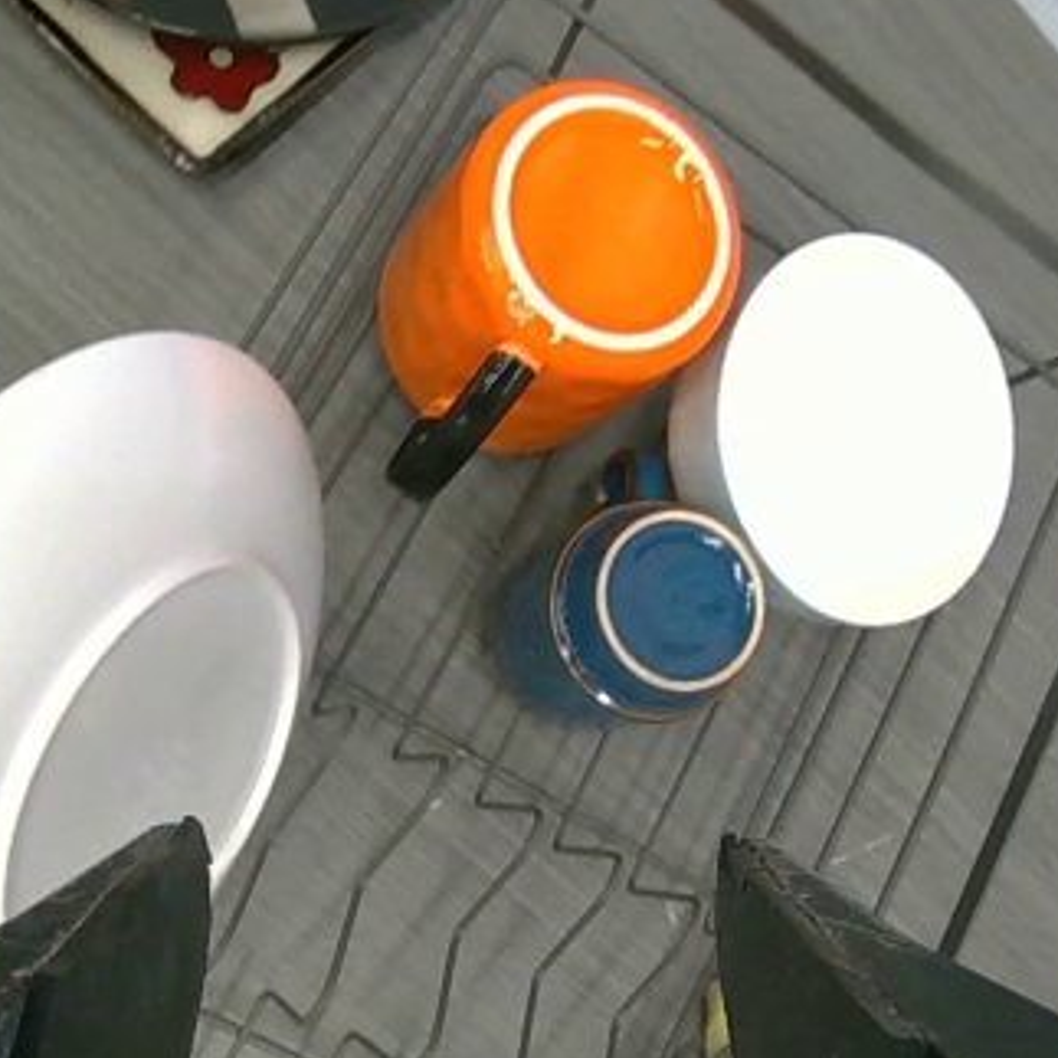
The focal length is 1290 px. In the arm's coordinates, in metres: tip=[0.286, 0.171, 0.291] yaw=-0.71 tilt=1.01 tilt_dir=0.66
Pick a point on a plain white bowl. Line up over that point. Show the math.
Plain white bowl: pixel (54, 656)
Spot straight below the gripper: (221, 843)
Gap right in the image ≈ -0.049 m
Gap up in the image ≈ 0.037 m
Image right, in the arm's axes = (cos(yaw), sin(yaw)) = (cos(-0.71), sin(-0.71)) = (0.758, -0.652)
Image up, in the arm's axes = (-sin(yaw), cos(yaw)) = (0.652, 0.758)
Move = gap right × image right + gap up × image up = -0.049 × (0.758, -0.652) + 0.037 × (0.652, 0.758) = (-0.013, 0.060) m
New position = tip + move = (0.286, 0.171) + (-0.013, 0.060) = (0.273, 0.231) m
Distance to move = √((-0.013)² + 0.060²) = 0.061 m
Lined up to begin with (within 0.02 m)? 0.061 ≥ 0.02, so no
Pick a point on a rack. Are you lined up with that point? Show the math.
Rack: pixel (453, 1003)
Spot straight below the gripper: (221, 843)
Gap right in the image ≈ 0.078 m
Gap up in the image ≈ -0.053 m
Image right, in the arm's axes = (cos(yaw), sin(yaw)) = (cos(-0.71), sin(-0.71)) = (0.758, -0.652)
Image up, in the arm's axes = (-sin(yaw), cos(yaw)) = (0.652, 0.758)
Move = gap right × image right + gap up × image up = 0.078 × (0.758, -0.652) + (-0.053) × (0.652, 0.758) = (0.025, -0.091) m
New position = tip + move = (0.286, 0.171) + (0.025, -0.091) = (0.311, 0.080) m
Distance to move = √(0.025² + (-0.091)²) = 0.094 m
Lined up (within 0.02 m)? 0.094 ≥ 0.02, so no
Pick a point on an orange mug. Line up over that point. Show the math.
Orange mug: pixel (568, 266)
Spot straight below the gripper: (221, 843)
Gap right in the image ≈ 0.075 m
Gap up in the image ≈ 0.152 m
Image right, in the arm's axes = (cos(yaw), sin(yaw)) = (cos(-0.71), sin(-0.71)) = (0.758, -0.652)
Image up, in the arm's axes = (-sin(yaw), cos(yaw)) = (0.652, 0.758)
Move = gap right × image right + gap up × image up = 0.075 × (0.758, -0.652) + 0.152 × (0.652, 0.758) = (0.156, 0.066) m
New position = tip + move = (0.286, 0.171) + (0.156, 0.066) = (0.442, 0.237) m
Distance to move = √(0.156² + 0.066²) = 0.169 m
Lined up to begin with (within 0.02 m)? 0.169 ≥ 0.02, so no
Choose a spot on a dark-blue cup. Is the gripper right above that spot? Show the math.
Dark-blue cup: pixel (633, 617)
Spot straight below the gripper: (221, 843)
Gap right in the image ≈ 0.098 m
Gap up in the image ≈ 0.061 m
Image right, in the arm's axes = (cos(yaw), sin(yaw)) = (cos(-0.71), sin(-0.71)) = (0.758, -0.652)
Image up, in the arm's axes = (-sin(yaw), cos(yaw)) = (0.652, 0.758)
Move = gap right × image right + gap up × image up = 0.098 × (0.758, -0.652) + 0.061 × (0.652, 0.758) = (0.114, -0.018) m
New position = tip + move = (0.286, 0.171) + (0.114, -0.018) = (0.400, 0.153) m
Distance to move = √(0.114² + (-0.018)²) = 0.115 m
Lined up (within 0.02 m)? 0.115 ≥ 0.02, so no
